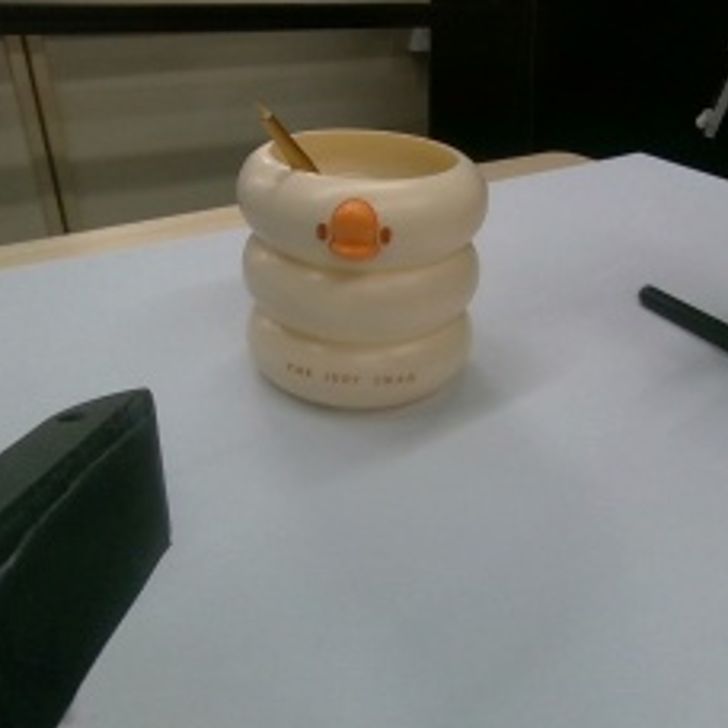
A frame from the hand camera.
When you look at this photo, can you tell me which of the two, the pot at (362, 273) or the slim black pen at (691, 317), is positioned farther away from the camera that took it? The slim black pen, by depth.
